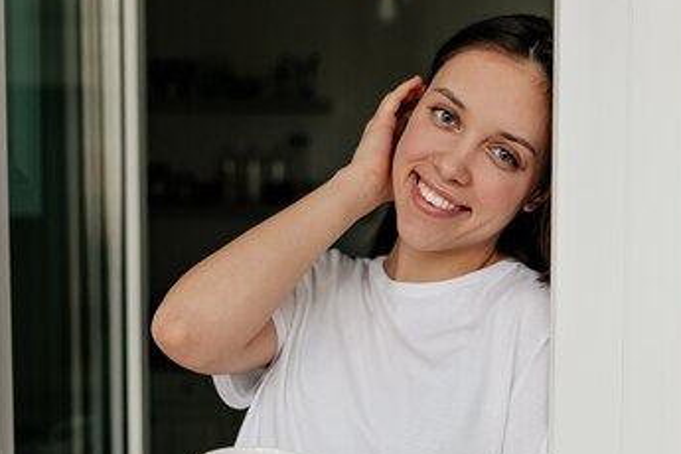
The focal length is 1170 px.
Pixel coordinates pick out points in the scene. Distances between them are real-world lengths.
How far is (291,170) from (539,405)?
4368 millimetres

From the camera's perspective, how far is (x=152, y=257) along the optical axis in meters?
5.62

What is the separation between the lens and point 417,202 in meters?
1.28

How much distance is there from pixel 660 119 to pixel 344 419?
51 cm

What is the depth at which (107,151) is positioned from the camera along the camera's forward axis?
7.15 feet

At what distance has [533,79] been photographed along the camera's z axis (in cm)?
126

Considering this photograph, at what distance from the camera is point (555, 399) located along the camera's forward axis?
1074 millimetres

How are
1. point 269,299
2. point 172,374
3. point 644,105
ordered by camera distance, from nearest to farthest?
1. point 644,105
2. point 269,299
3. point 172,374

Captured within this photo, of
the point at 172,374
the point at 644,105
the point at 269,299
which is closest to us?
the point at 644,105

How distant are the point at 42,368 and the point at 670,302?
114cm

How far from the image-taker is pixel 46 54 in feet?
6.18

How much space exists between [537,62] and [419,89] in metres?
0.17

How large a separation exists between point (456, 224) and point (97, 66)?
3.49ft

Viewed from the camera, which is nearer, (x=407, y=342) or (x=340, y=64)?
(x=407, y=342)

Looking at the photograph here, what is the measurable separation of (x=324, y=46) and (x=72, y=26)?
3660mm

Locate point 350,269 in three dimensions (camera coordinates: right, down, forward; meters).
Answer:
(0.01, 0.05, 1.43)

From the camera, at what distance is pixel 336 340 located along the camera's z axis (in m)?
1.37

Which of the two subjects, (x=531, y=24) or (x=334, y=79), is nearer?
(x=531, y=24)

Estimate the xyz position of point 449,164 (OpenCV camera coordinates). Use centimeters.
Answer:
(12, -7, 125)

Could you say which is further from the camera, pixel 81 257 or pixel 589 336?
pixel 81 257

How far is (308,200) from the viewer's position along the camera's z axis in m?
1.31

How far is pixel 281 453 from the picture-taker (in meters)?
1.15

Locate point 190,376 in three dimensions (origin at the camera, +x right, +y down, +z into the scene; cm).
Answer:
(-63, 63, 501)
